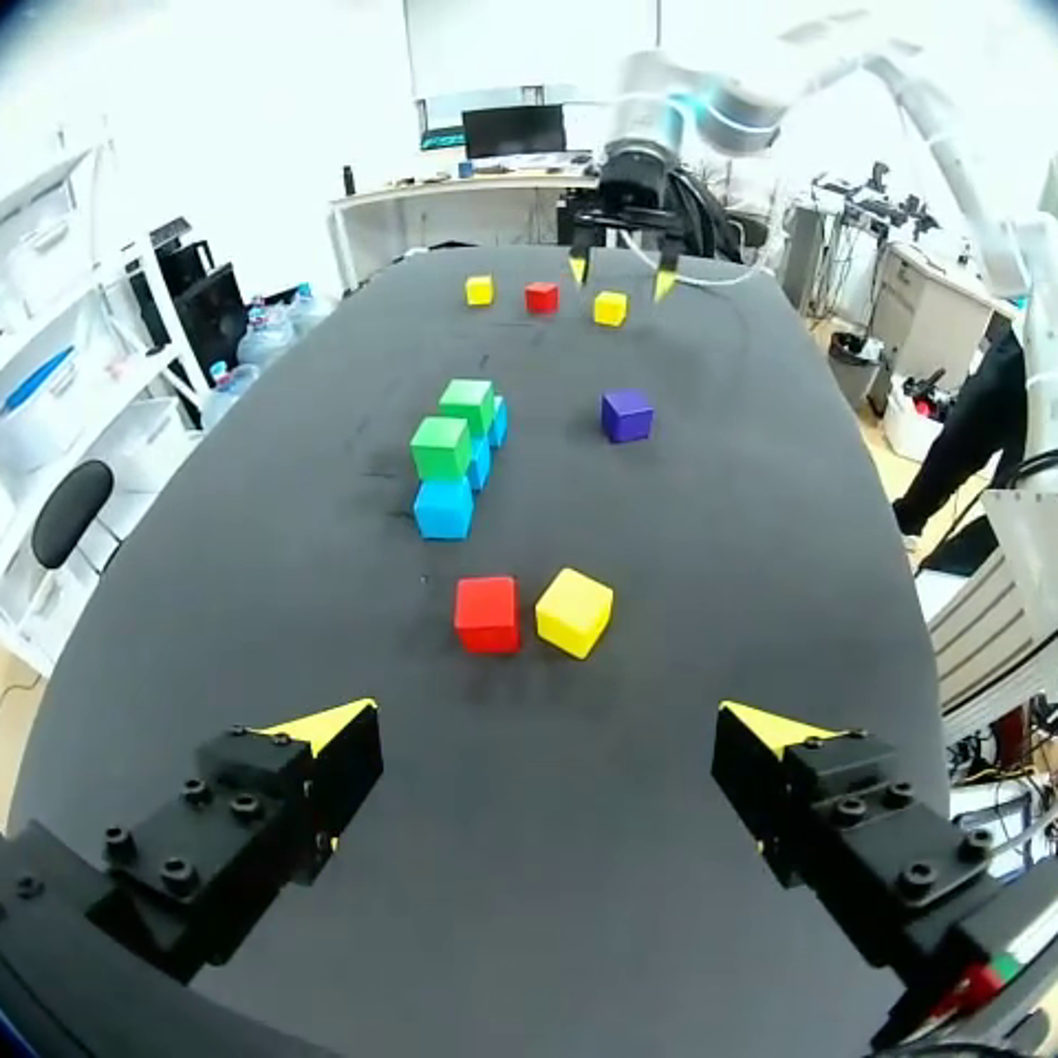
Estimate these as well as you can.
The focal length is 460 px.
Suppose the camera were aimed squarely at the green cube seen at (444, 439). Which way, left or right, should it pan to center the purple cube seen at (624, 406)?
Right.
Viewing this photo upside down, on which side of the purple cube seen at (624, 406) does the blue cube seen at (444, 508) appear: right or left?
Right.
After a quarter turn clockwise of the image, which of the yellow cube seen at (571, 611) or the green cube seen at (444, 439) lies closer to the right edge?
The green cube.
